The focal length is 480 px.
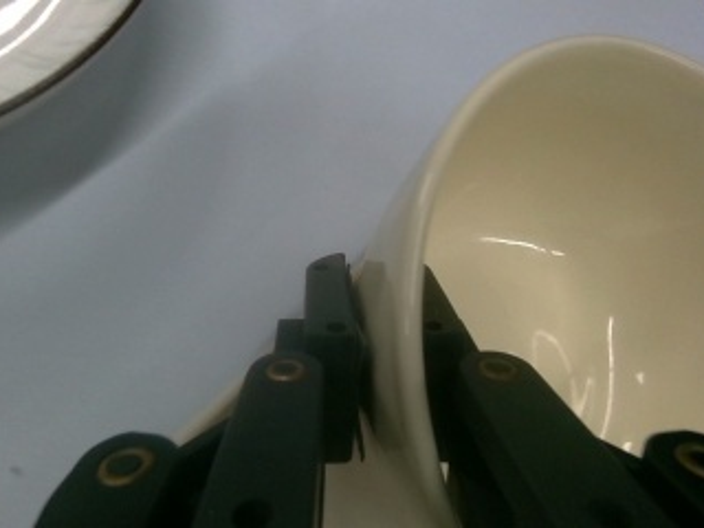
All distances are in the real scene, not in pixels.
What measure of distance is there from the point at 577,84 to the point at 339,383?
0.244 ft

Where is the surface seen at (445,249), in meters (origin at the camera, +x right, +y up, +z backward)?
(0.025, 0.004, -0.133)

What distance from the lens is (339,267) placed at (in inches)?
3.85

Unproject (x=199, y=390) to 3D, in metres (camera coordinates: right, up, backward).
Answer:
(-0.037, -0.030, -0.112)

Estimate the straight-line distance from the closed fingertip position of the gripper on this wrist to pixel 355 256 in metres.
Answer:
0.028

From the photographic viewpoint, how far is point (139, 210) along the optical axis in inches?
4.59

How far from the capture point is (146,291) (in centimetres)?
11.2

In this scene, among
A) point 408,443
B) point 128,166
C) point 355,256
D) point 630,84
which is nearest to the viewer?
point 408,443

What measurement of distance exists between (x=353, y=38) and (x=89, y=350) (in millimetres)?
127

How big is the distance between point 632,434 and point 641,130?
7.2 cm

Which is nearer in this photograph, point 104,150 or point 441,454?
point 441,454

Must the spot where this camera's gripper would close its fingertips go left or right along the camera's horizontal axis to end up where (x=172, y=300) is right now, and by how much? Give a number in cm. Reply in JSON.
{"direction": "left", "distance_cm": 4.7}

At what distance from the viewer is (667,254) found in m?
0.118

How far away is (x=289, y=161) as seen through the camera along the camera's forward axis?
0.139 m

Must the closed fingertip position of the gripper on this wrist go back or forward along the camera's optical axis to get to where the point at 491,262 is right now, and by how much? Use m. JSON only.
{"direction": "forward", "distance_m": 0.022}

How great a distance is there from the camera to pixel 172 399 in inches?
4.29

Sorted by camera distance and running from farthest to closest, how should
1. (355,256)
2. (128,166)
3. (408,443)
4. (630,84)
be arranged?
1. (355,256)
2. (128,166)
3. (630,84)
4. (408,443)

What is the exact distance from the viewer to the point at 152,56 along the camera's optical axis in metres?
0.128

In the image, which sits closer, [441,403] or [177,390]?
[441,403]

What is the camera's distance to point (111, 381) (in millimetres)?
104

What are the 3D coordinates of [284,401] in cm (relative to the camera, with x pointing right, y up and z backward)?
(-0.9, -1.8, -6.2)

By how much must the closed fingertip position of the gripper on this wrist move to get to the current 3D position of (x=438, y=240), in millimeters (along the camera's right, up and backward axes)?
(21, 13, -19)

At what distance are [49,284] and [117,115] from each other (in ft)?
0.156

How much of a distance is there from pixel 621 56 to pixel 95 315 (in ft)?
0.398

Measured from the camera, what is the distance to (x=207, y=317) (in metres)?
0.117

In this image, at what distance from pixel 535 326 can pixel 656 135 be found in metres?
0.056

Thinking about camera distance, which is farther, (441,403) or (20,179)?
(20,179)
